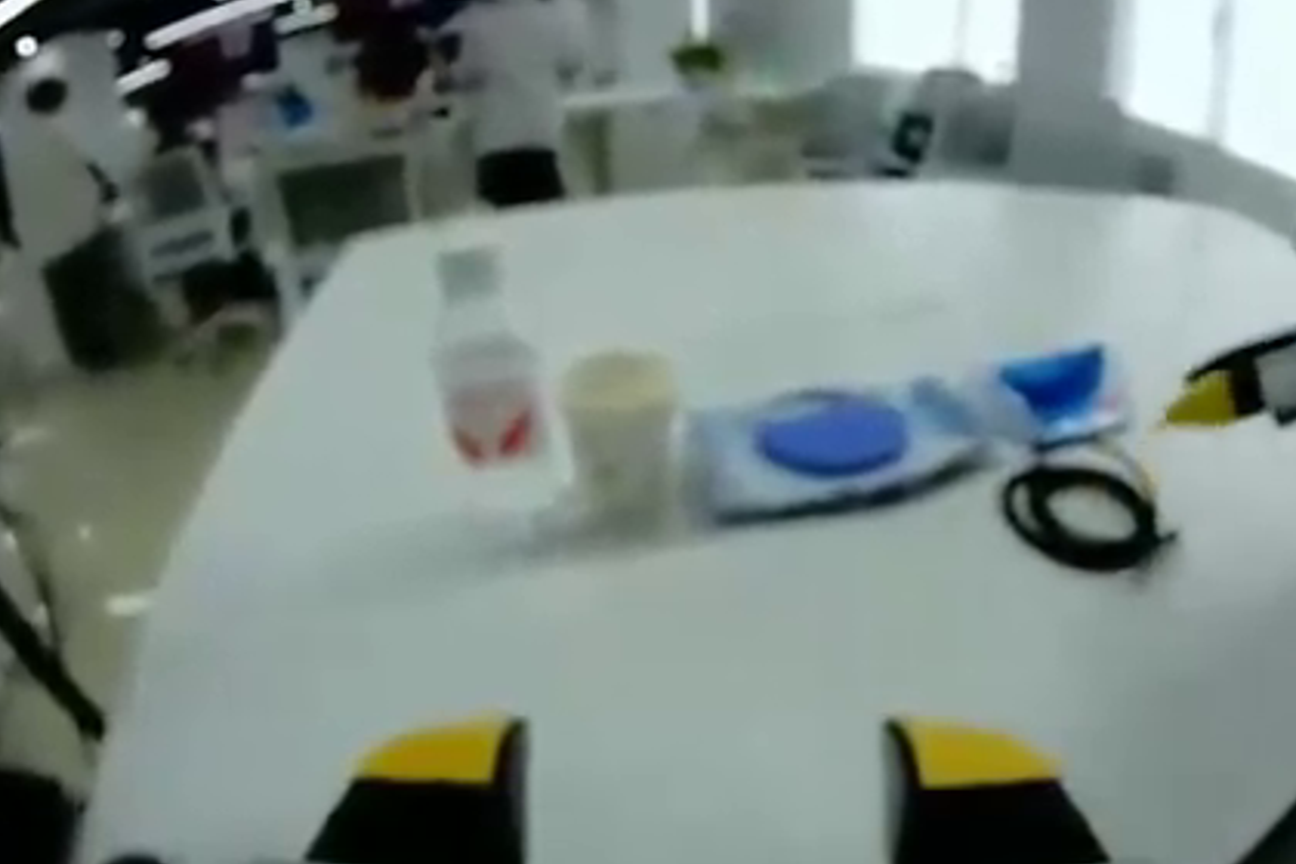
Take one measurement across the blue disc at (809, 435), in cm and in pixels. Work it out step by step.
Real span ~ 10.6 cm
Edge pixels: (757, 435), (908, 435)
Apparent span = 908 - 757 = 151 px
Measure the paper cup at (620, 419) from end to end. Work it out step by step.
Real span ~ 10.4 cm
Edge pixels: (620, 353), (620, 526)
Apparent span = 526 - 353 = 173 px
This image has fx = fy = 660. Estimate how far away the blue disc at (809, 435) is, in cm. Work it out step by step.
Depth = focal length * real span / apparent span = 660 * 10.6 / 151 = 46.3 cm
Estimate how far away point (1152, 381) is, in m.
0.534
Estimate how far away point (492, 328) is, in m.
0.312
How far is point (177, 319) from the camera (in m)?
2.405
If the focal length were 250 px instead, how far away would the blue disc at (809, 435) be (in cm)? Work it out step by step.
Depth = focal length * real span / apparent span = 250 * 10.6 / 151 = 17.5 cm
